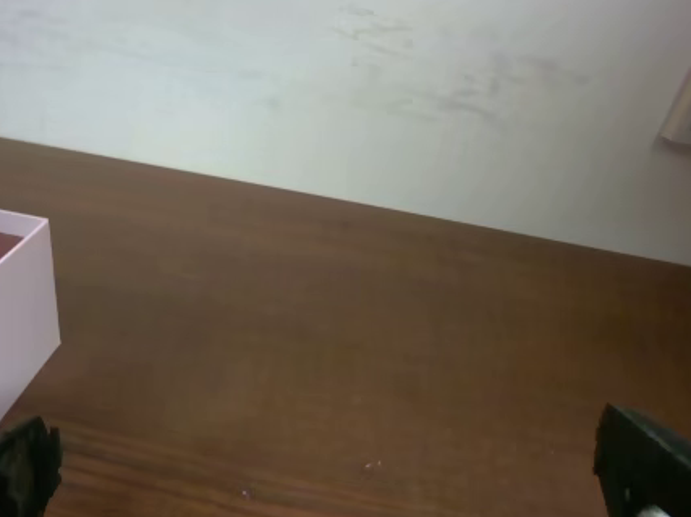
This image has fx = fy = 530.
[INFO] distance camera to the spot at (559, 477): 33.2 cm
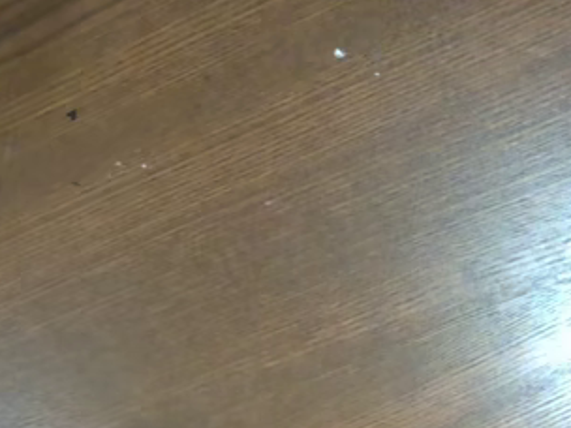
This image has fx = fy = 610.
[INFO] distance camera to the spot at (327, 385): 30.3 cm
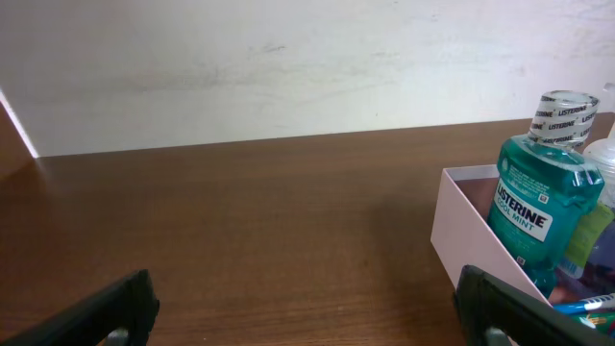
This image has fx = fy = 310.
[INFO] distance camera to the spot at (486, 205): 31.3 cm
